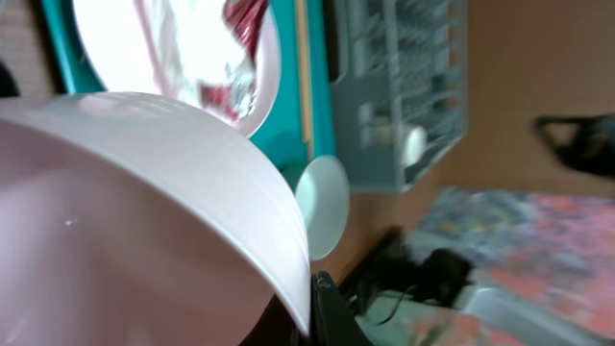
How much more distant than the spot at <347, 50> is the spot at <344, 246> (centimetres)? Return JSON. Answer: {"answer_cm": 9.2}
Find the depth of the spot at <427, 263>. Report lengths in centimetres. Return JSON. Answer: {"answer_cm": 49.3}
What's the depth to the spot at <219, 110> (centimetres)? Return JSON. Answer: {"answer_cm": 27.5}
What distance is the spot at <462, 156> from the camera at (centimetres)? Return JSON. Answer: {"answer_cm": 95.3}
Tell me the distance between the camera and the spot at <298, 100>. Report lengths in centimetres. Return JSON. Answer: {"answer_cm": 39.4}
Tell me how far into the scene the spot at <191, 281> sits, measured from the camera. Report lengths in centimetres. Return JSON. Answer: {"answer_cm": 13.3}
